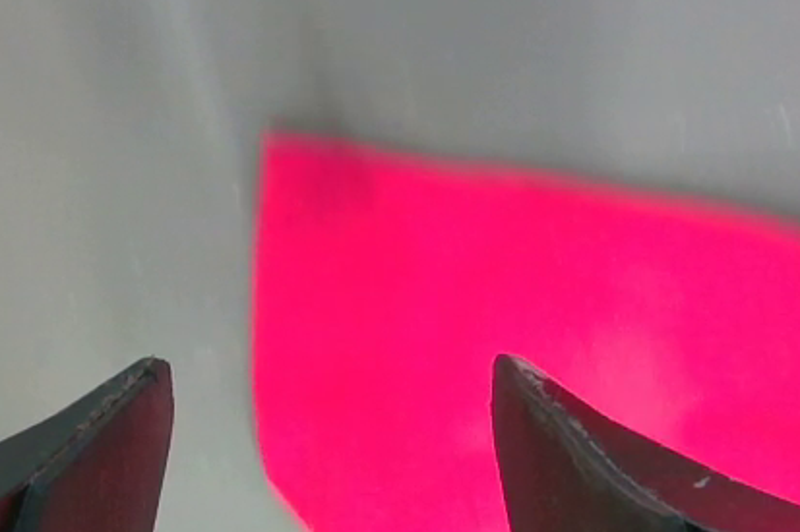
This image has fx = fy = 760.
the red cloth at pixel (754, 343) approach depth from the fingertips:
2.3 cm
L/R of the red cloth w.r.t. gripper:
right
